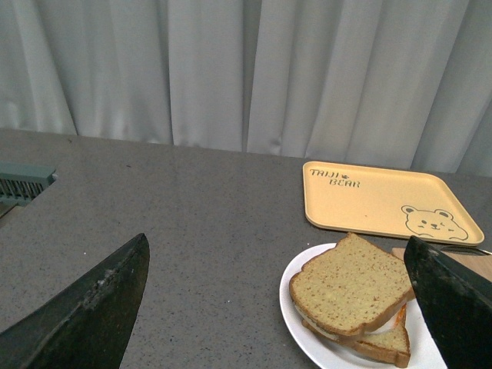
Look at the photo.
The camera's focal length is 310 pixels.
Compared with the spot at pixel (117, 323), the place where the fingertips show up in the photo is higher.
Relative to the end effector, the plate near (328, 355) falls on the right.
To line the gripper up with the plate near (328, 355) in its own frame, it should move 7.8 cm to the right and 24.7 cm down.
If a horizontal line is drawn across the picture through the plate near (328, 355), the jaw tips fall above it.
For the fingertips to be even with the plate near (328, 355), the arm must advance 11.2 cm.
